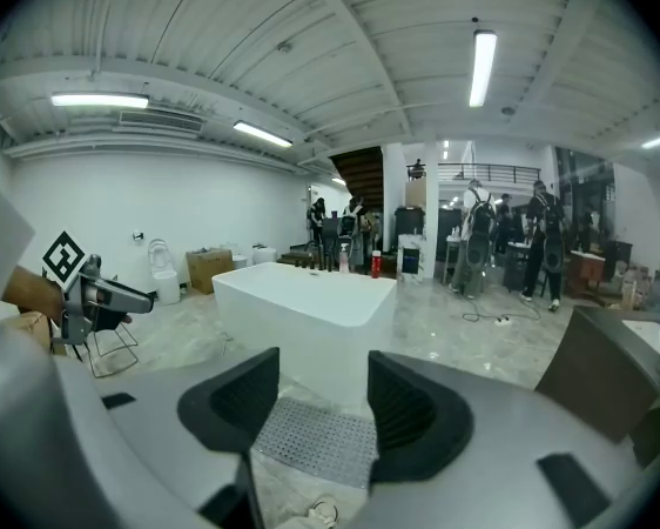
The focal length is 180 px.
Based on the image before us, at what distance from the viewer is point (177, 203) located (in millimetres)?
2456

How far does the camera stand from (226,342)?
4.585 ft

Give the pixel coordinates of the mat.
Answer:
[318, 437]

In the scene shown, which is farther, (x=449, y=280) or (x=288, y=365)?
(x=449, y=280)

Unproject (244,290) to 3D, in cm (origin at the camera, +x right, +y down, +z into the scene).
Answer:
(-58.5, 18.2, 113.7)

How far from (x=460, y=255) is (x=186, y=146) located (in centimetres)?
462.6

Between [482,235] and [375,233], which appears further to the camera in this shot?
[375,233]

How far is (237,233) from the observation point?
11.757 feet

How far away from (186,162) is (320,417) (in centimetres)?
406.4

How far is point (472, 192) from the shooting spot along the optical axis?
196.1 centimetres

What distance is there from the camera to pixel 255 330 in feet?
3.820

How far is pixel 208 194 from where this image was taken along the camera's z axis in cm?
291.0

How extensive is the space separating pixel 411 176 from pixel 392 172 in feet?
14.433

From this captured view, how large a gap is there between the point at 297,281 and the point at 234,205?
3.089 metres

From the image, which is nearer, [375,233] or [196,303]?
[196,303]

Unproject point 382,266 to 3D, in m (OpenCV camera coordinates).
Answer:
(1.069, 0.037, 3.538)

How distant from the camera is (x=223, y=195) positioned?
3175mm

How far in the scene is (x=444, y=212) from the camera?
9.703ft
